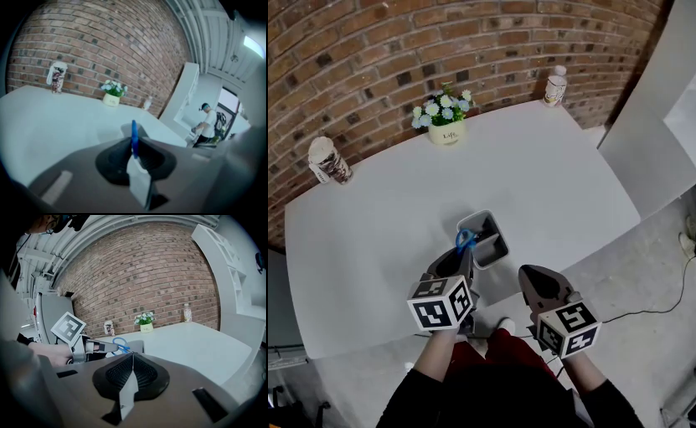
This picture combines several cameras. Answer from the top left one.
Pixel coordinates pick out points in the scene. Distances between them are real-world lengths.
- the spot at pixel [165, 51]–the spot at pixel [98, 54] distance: 30.4 inches
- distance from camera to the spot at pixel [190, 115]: 60.0 inches
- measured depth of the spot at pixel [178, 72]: 37.9 inches
